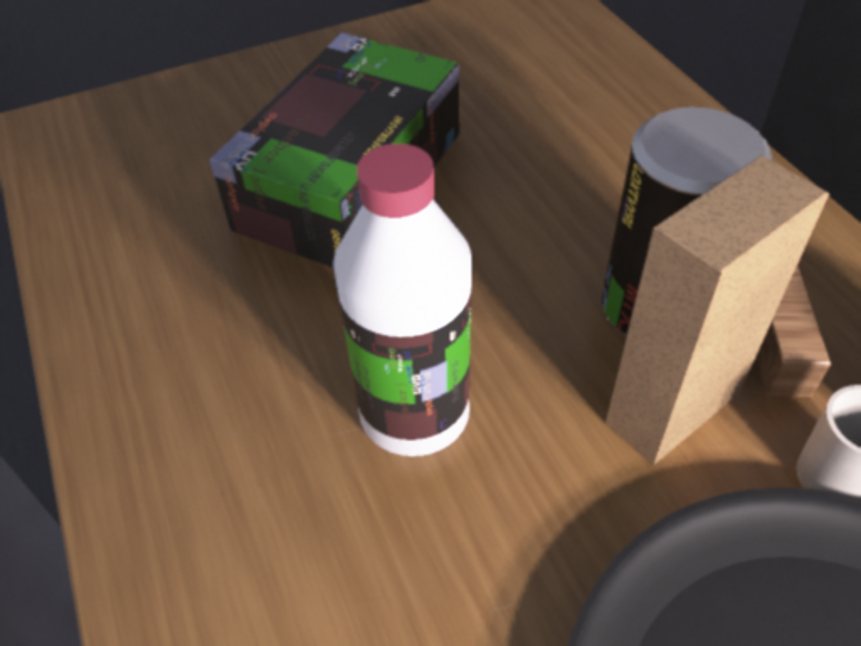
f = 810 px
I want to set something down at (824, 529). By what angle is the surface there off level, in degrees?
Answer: 23
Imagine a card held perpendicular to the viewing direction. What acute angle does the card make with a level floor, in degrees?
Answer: 40
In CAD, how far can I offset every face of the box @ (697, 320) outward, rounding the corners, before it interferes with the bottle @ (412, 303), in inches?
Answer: 3
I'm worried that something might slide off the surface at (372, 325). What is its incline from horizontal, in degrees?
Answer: 90
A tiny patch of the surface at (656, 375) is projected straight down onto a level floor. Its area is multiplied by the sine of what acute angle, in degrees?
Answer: 0
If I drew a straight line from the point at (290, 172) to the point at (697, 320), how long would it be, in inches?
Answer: 10
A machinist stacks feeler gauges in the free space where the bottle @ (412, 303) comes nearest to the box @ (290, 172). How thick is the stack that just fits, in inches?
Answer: 3
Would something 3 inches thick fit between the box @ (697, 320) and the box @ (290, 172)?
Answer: yes
